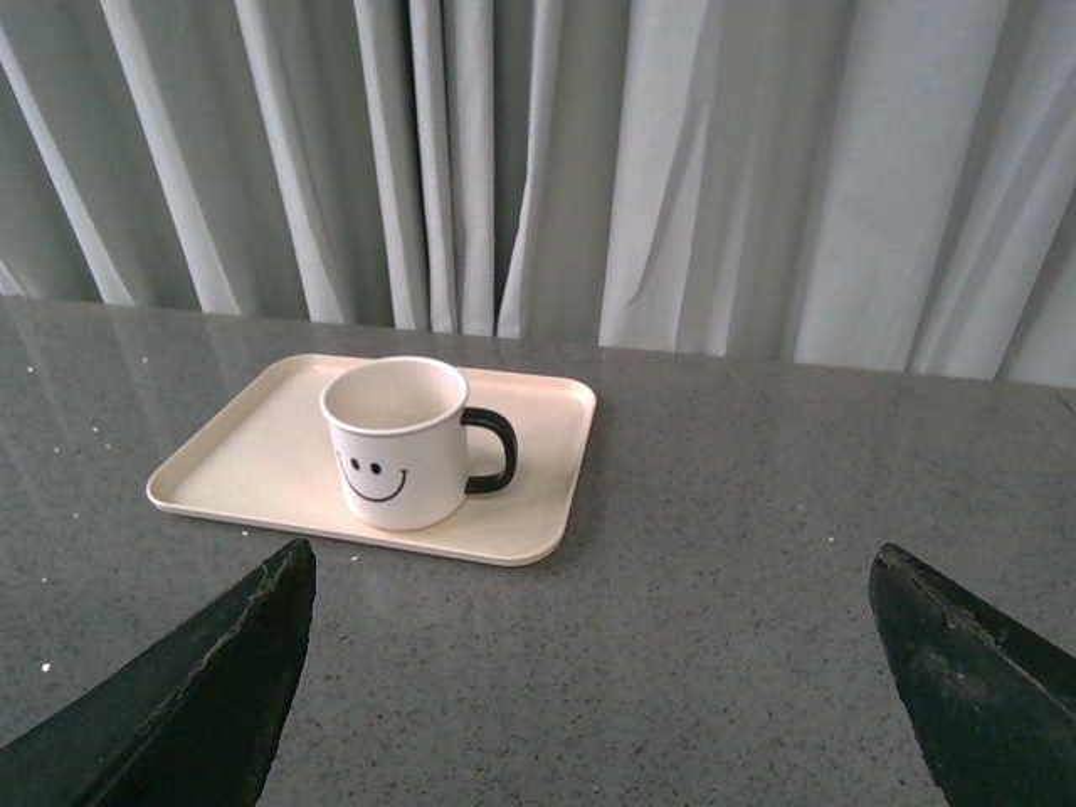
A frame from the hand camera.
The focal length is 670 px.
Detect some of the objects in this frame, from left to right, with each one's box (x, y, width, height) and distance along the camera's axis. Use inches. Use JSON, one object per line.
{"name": "gray curtain", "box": [0, 0, 1076, 387], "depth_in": 20.8}
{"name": "beige tray", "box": [146, 355, 449, 212], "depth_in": 20.6}
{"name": "white smiley mug", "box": [319, 356, 199, 175], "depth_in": 19.4}

